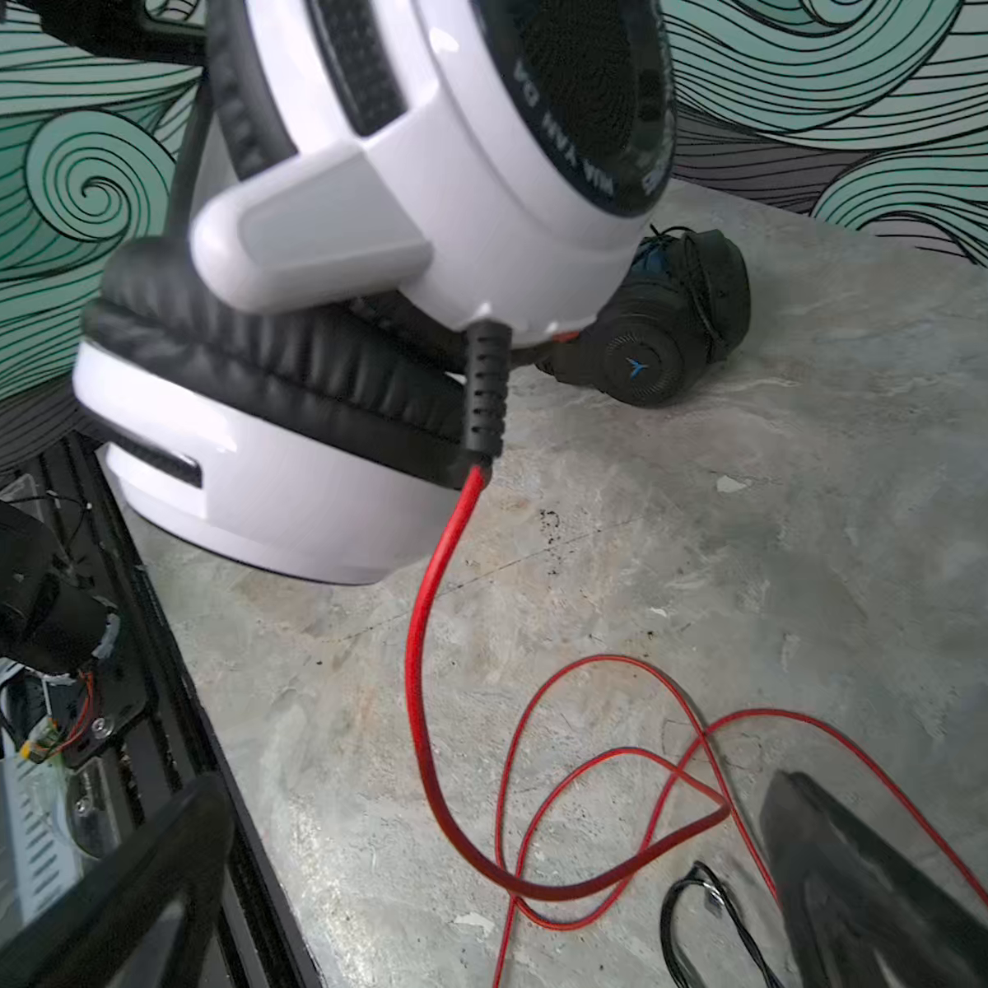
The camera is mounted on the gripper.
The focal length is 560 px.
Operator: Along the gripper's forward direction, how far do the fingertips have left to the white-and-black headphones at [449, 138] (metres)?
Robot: 0.046 metres.
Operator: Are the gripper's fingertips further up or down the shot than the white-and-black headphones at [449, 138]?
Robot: Down.
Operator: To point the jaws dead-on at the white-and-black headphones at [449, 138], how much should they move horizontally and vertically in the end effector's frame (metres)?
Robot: Left: 0.006 metres and up: 0.094 metres.
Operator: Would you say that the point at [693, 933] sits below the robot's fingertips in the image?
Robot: Yes.
